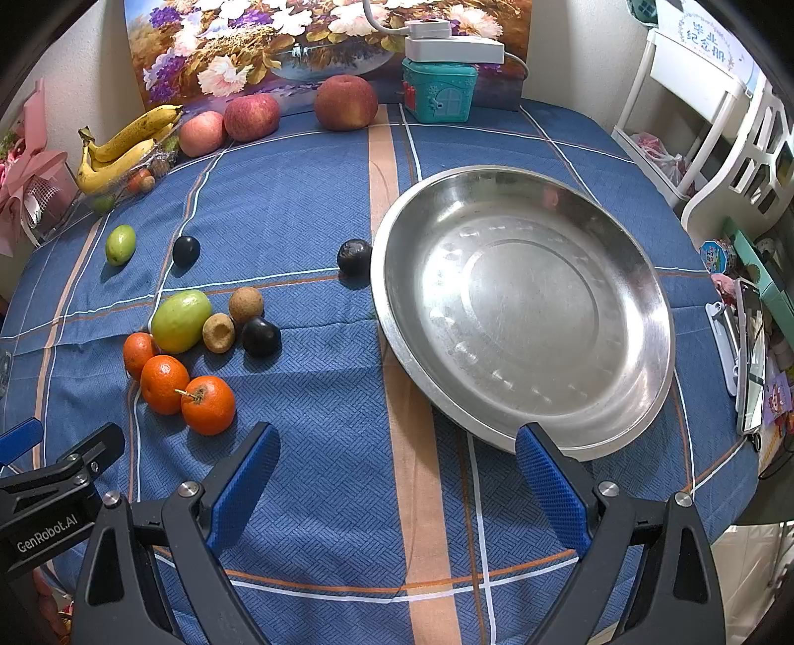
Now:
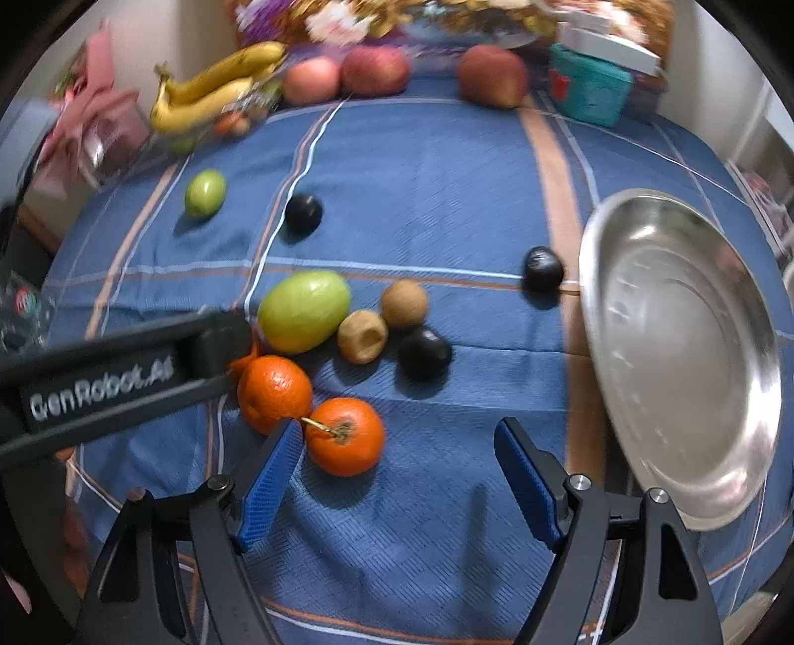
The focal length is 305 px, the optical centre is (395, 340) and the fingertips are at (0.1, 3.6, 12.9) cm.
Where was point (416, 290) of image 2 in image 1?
[251, 291]
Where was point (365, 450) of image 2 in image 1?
[218, 409]
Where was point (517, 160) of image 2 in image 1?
[351, 173]
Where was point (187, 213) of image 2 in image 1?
[109, 262]
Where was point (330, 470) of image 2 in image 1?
[198, 429]
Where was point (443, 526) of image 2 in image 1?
[289, 472]
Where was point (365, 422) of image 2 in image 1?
[215, 388]
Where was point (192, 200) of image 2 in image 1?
[110, 251]
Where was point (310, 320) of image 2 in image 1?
[180, 324]
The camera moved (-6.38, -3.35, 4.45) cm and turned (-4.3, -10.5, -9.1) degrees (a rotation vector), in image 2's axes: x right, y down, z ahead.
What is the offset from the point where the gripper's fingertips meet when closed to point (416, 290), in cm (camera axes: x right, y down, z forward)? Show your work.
In image 1: (251, 291)
Lens distortion: too large to triangulate
Depth by eye ≈ 14.8 cm
Right of the camera = (x - centre x) · depth / focal length = (416 - 395) · 14.8 / 305 = 1.0 cm
Down from the camera = (y - centre y) · depth / focal length = (290 - 340) · 14.8 / 305 = -2.4 cm
From the fingertips = (right, down, depth) - fingertips = (1.0, -2.4, 14.8) - (0.1, 3.6, 12.9) = (0.9, -6.0, 1.9) cm
Would closing now pinch that exact spot? no
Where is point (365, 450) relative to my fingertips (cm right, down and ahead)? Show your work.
In image 1: (218, 409)
Lens distortion: large, but it has little effect on this depth
With the camera's turn undone = (218, 409) rotated by (4.3, 10.5, 9.1) degrees = (282, 359)
Shift in y = 359 - 450 = -91 px
Pixels from centre = 359 - 340 = 19 px
Depth = (focal length · move down - pixels from centre · move ahead) / shift = (305 · (-3.35) - 19 · 4.45) / (-91) = (-1021.75 - 84.55) / (-91) = -1106.3 / (-91) = 12.2 cm
Right of the camera ≈ -1.2 cm
Down from the camera ≈ 4.6 cm
From the fingertips = (right, down, depth) - fingertips = (-1.2, 4.6, 12.2) - (0.1, 3.6, 12.9) = (-1.3, 1.0, -0.7) cm
Would closing now pinch that exact spot? yes
